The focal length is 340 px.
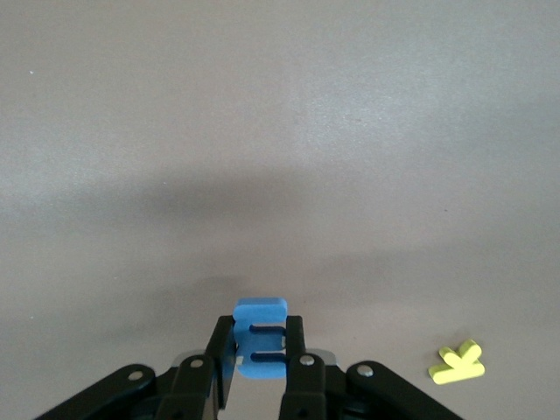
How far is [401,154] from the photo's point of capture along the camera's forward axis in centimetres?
20.4

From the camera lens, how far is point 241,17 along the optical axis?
194mm

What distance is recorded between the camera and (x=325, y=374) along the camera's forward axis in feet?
0.377

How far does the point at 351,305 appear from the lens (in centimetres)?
22.0

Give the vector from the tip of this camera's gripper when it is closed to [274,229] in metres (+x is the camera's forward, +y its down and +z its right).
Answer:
(0.050, -0.048, 0.006)

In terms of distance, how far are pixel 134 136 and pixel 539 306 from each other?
10.99 inches

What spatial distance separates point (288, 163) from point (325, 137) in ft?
0.088

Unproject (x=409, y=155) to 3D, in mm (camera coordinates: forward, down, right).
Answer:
(204, -34, 77)

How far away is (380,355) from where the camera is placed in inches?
8.88

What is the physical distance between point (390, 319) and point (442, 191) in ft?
0.292

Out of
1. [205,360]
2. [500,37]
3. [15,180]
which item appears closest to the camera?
[205,360]

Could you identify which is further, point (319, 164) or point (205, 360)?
point (319, 164)

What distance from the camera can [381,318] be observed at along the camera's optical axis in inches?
8.71

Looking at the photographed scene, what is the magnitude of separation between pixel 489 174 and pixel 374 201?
0.071m

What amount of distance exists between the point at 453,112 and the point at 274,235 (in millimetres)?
131

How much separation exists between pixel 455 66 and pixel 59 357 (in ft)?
1.041

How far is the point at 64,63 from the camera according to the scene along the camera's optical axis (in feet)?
0.657

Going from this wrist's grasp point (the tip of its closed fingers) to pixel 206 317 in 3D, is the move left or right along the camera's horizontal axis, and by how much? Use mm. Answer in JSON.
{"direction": "left", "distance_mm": 39}

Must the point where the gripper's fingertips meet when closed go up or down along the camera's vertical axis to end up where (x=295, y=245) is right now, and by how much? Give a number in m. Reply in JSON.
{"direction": "up", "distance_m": 0.038}

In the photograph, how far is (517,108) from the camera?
0.650ft

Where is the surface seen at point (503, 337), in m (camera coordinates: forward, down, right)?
(0.221, 0.083, 0.146)

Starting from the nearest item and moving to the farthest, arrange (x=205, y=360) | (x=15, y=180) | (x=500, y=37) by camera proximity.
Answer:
(x=205, y=360) < (x=500, y=37) < (x=15, y=180)

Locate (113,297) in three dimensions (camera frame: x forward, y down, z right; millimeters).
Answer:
(224, 57, -112)

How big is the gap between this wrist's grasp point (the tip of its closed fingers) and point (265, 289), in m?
0.057

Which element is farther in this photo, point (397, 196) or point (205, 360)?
point (397, 196)

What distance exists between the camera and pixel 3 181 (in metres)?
0.213
